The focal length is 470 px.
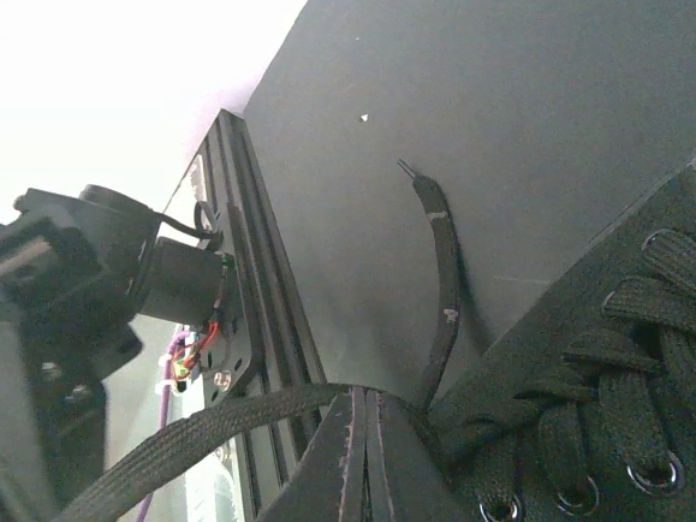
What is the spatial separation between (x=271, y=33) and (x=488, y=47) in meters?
0.409

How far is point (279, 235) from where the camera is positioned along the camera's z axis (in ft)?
1.215

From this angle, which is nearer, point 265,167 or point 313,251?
point 313,251

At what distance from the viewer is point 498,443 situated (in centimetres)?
10.5

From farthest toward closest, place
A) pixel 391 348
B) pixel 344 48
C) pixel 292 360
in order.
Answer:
pixel 344 48 → pixel 292 360 → pixel 391 348

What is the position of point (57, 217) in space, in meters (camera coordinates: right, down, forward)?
(-0.089, -0.013, 0.144)

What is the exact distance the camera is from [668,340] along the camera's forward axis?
94mm

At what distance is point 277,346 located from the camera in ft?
1.018

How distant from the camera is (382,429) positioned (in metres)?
0.078

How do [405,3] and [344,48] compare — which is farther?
[344,48]

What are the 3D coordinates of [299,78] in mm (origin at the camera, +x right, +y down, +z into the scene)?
(-45, -170, 436)

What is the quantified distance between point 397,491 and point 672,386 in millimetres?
64

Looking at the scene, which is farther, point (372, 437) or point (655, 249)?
point (655, 249)

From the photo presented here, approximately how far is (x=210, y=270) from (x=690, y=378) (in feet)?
1.076

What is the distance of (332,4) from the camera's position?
43.2 cm

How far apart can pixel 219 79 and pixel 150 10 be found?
0.345ft

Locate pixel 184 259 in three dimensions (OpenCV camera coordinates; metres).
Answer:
(-0.123, -0.001, 0.355)

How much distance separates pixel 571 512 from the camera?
0.095 m

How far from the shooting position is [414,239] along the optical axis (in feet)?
0.787

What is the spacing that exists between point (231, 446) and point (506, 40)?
294mm

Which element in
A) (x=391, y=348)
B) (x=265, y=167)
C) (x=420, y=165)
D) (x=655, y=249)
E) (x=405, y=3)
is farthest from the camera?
(x=265, y=167)

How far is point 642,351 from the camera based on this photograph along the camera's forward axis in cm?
9.8

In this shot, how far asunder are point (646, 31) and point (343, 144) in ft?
0.639
